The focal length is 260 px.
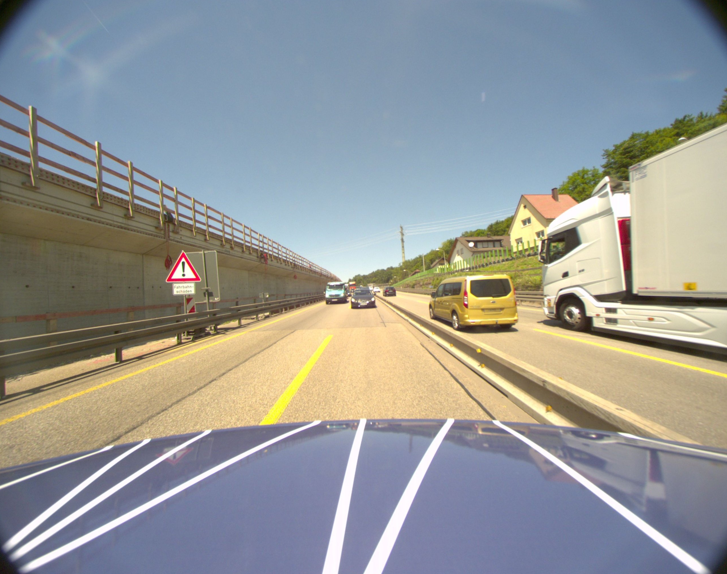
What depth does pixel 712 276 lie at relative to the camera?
4458 millimetres

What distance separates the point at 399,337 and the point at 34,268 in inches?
428

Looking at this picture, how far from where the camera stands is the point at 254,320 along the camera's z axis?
14.7 m

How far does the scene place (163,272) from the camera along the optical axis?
1217 cm

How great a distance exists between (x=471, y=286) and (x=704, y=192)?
14.3 ft

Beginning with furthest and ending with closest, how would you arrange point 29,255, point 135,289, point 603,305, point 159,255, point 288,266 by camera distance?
point 288,266 > point 159,255 > point 135,289 > point 29,255 > point 603,305

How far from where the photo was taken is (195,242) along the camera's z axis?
1301 centimetres

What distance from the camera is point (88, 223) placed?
801 centimetres

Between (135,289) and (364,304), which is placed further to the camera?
(364,304)

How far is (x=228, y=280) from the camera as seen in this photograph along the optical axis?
1795 centimetres

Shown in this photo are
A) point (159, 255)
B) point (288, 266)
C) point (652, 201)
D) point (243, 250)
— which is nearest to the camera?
point (652, 201)

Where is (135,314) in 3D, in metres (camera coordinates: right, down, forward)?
(-7.74, 0.95, 8.77)

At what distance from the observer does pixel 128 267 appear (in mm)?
10360

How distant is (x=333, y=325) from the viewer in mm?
11435

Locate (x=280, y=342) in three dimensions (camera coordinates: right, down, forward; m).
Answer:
(-2.64, 1.77, 8.19)

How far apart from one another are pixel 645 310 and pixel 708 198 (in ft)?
7.60

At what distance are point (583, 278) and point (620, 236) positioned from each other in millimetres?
1383

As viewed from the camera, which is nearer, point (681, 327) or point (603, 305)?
point (681, 327)

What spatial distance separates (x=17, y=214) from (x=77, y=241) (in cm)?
196

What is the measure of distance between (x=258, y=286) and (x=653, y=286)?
76.1ft

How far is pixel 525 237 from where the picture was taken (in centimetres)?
4190

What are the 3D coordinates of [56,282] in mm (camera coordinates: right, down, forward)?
(-9442, -131, 7934)
